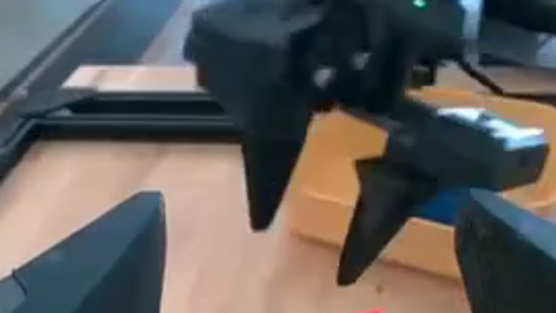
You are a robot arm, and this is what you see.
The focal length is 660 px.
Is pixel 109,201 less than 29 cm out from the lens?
nope
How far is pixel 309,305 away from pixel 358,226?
16.3 cm
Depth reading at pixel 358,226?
30.1 cm
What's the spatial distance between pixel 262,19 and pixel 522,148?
10.8 cm
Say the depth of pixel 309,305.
44.8 cm
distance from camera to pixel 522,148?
24.9 cm
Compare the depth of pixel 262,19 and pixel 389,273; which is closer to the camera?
pixel 262,19
